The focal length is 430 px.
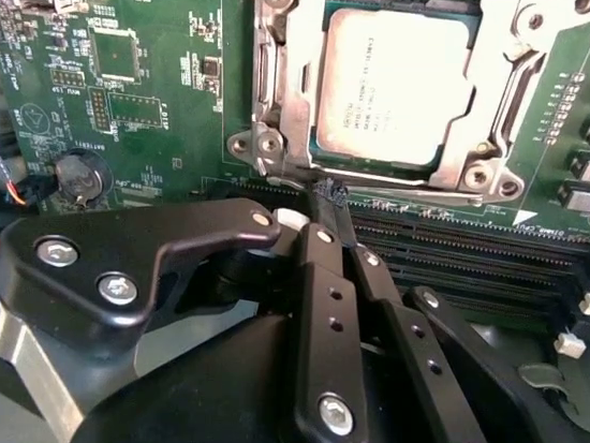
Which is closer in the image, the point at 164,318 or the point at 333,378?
the point at 333,378

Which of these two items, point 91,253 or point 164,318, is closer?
point 91,253

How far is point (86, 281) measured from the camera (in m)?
0.07

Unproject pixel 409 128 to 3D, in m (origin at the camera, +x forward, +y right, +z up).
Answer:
(0.132, 0.035, 0.029)

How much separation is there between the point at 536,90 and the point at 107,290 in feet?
0.42

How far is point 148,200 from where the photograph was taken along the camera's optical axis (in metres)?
0.18

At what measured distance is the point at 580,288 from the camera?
147 millimetres

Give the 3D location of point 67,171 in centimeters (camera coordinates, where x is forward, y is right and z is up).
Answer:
(16.9, -9.2, 2.0)

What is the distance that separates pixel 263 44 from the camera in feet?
0.42

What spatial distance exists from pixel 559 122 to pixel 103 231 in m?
0.13

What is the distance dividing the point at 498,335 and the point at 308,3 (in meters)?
0.15

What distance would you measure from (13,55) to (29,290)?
0.423 ft

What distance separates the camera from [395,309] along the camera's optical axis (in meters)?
0.10

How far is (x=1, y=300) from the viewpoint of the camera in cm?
6.9

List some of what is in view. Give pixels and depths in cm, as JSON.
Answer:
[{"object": "cpu cover", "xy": [281, 85], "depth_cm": 13.5}, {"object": "thin silver locking lever", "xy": [419, 193], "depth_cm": 14.7}, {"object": "coin battery", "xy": [82, 178], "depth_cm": 17.0}]

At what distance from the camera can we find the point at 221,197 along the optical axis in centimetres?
16.0

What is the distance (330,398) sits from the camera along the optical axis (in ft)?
0.21

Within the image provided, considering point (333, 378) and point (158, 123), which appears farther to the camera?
point (158, 123)
